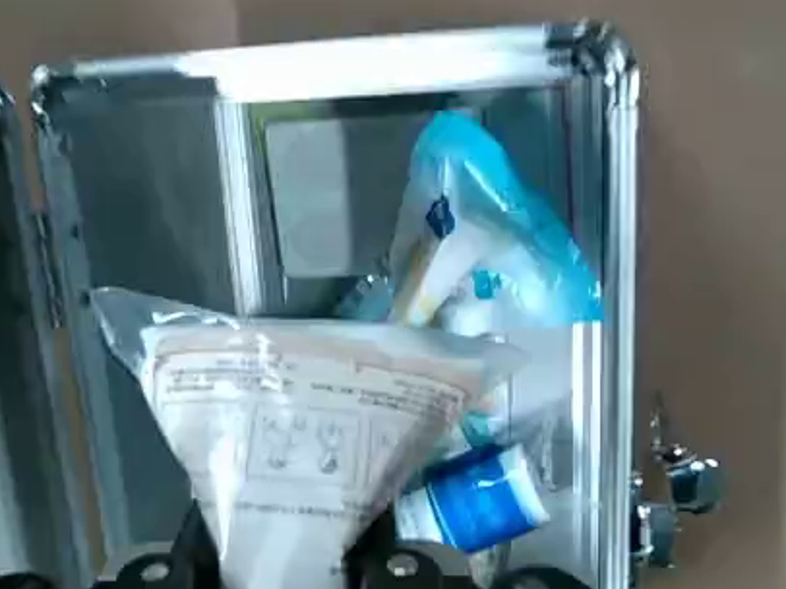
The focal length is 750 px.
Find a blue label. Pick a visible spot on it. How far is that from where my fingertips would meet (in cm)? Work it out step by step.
Where the fingertips would meet: at (302, 500), depth ≈ 15.6 cm
Blue label: at (477, 504), depth ≈ 28.8 cm
Ahead = object depth - fingertip depth = 28.8 - 15.6 = 13.2 cm
Right of the fingertips ≈ 6.0 cm
Down from the fingertips ≈ 4.8 cm
Total distance = √(ahead² + right² + down²) = √(13.2² + 6.0² + 4.8²) = 15.3 cm
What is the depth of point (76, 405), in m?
0.232
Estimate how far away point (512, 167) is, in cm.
21.6
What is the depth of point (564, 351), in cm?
21.2
